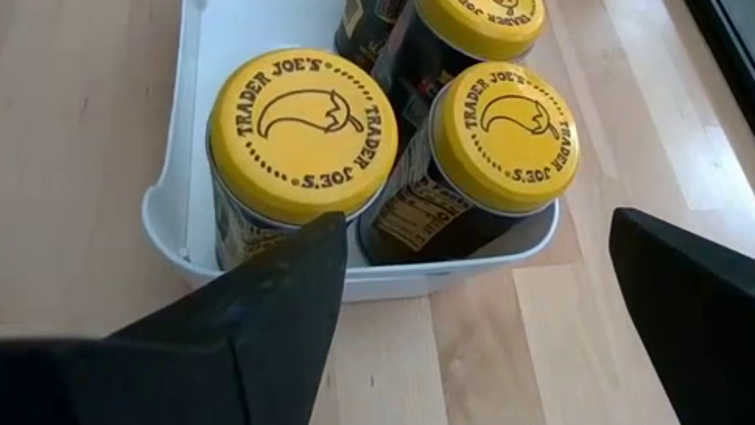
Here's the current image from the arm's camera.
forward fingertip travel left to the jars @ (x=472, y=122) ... 47mm
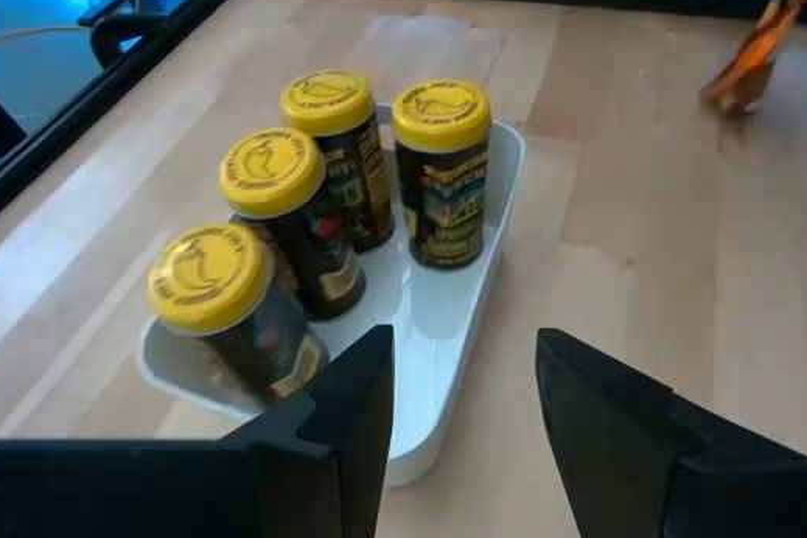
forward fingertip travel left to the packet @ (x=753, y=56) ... 283mm
